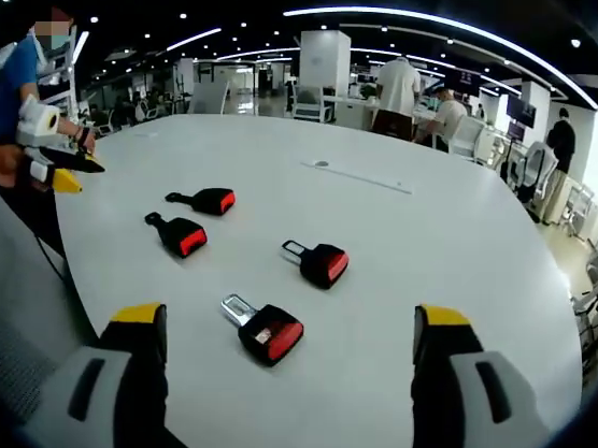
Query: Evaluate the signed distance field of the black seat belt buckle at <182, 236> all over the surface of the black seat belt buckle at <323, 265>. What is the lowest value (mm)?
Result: 109
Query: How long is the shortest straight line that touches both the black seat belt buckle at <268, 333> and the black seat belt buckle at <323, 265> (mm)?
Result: 67
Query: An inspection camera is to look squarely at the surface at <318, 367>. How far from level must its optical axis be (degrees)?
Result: 90
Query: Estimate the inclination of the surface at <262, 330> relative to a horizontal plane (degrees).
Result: 8
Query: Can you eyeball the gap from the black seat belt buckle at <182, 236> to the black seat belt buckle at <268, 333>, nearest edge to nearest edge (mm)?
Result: 98
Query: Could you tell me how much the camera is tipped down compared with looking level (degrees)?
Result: 36
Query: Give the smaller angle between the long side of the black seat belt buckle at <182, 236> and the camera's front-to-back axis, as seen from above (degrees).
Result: 66
